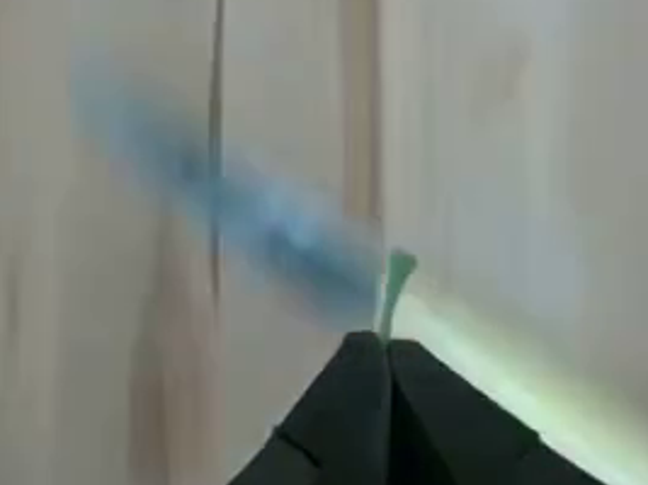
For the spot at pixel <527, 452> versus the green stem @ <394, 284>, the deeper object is the green stem @ <394, 284>.
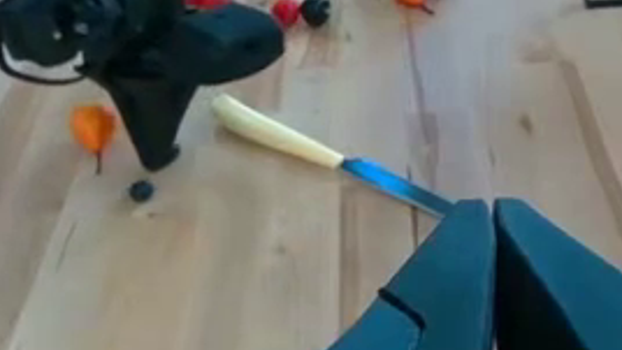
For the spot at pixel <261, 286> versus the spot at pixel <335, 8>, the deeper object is the spot at pixel <335, 8>.
